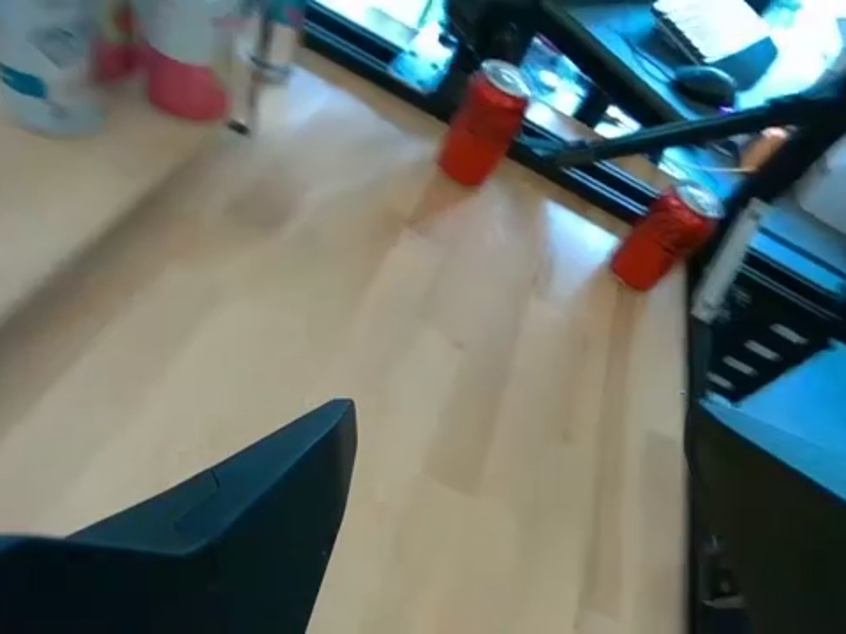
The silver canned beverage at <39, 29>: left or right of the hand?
left
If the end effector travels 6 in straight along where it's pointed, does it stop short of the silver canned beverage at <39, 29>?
Yes.
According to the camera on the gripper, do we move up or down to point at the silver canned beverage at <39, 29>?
up
